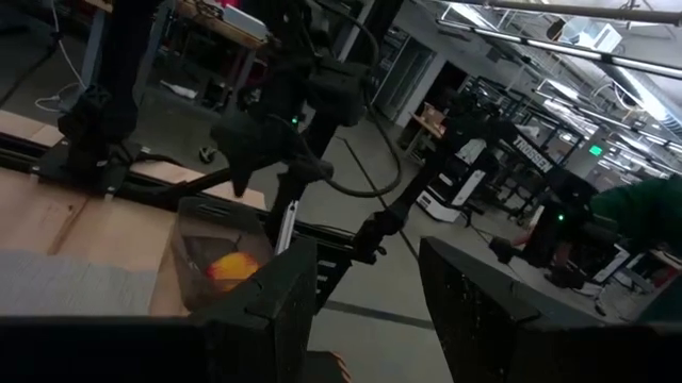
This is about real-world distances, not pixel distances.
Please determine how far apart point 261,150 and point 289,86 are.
about 8.7 cm
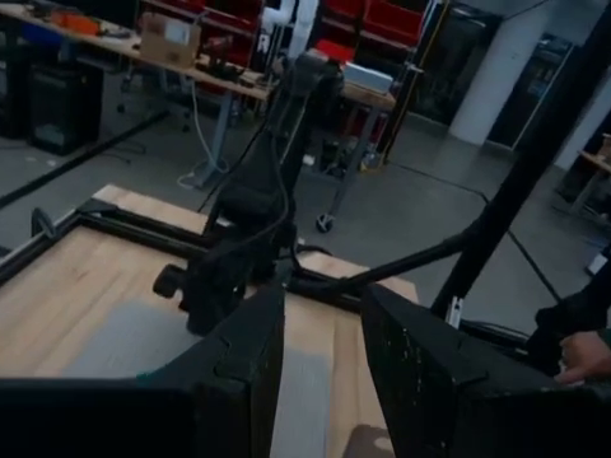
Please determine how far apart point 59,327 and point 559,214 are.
about 593.9 cm
